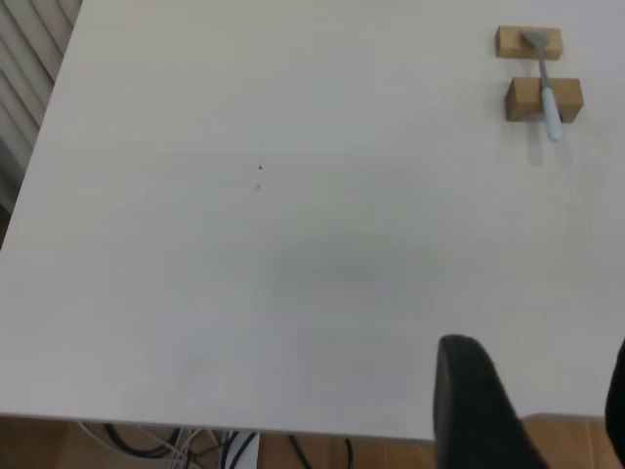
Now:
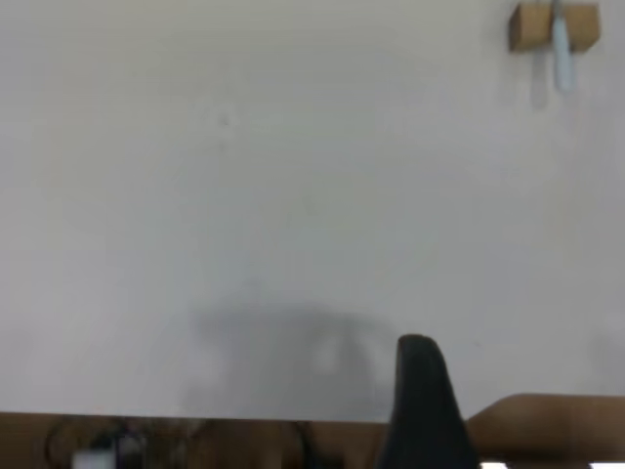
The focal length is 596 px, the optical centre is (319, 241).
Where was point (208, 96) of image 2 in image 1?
[246, 147]
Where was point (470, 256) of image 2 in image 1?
[481, 283]
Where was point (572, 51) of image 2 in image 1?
[561, 118]
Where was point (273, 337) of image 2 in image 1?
[294, 350]
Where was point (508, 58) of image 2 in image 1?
[504, 125]
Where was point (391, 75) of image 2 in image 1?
[404, 136]
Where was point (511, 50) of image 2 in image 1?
[507, 120]
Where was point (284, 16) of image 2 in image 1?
[314, 91]
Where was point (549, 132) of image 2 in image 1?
[546, 182]
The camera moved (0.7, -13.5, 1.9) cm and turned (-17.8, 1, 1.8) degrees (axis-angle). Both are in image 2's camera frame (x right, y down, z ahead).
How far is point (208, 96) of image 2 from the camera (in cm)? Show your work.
Match in image 1: (246, 147)
Lens distortion: small
Without the rotation = (246, 147) rotated by (17.8, -1, -1.8) degrees = (221, -57)
Parallax in y = -57 - 96 = -153 px
Pixels from centre = -57 - 241 = -298 px
Depth = (focal length × move down - pixels from centre × move ahead) / parallax = (596 × (-13.5) - (-298) × 1.9) / (-153) = (-8046 - (-566.2)) / (-153) = -7479.8 / (-153) = 48.9 cm
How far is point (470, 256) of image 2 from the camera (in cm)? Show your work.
Match in image 1: (481, 283)
Lens distortion: small
Without the rotation = (481, 283) rotated by (17.8, -1, -1.8) degrees = (473, 90)
Parallax in y = 90 - 256 = -166 px
Pixels from centre = 90 - 241 = -151 px
Depth = (focal length × move down - pixels from centre × move ahead) / parallax = (596 × (-13.5) - (-151) × 1.9) / (-166) = (-8046 - (-286.9)) / (-166) = -7759.1 / (-166) = 46.7 cm
